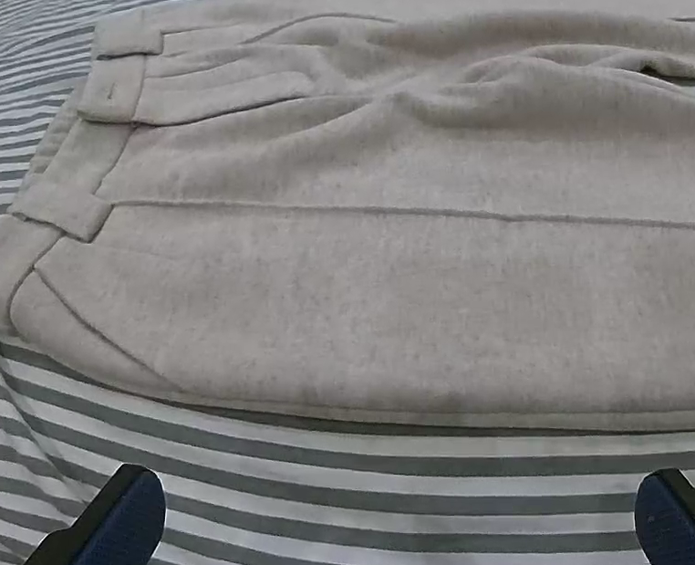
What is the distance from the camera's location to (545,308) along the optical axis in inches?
9.84

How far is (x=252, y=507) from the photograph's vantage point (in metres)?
0.23

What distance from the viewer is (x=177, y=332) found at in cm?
26.5

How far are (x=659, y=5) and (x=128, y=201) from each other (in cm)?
46.3

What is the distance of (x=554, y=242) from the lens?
27.0 centimetres

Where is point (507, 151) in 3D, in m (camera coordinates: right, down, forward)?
(0.092, -0.077, 0.311)

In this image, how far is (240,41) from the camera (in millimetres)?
395

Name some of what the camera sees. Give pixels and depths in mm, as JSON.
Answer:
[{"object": "striped bed", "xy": [397, 538], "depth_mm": 214}, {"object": "pants", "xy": [442, 236], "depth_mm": 281}]

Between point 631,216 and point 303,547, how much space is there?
9.19 inches

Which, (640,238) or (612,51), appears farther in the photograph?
(612,51)

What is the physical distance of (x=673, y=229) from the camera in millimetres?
264

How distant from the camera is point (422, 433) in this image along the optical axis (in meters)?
0.23

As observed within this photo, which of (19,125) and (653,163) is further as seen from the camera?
(19,125)

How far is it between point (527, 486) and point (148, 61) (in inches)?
15.21

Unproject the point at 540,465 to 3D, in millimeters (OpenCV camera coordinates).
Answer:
(81, 77, 218)

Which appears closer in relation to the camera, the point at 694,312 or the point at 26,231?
the point at 694,312

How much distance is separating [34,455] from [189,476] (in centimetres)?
9.1

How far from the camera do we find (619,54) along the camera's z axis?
332mm
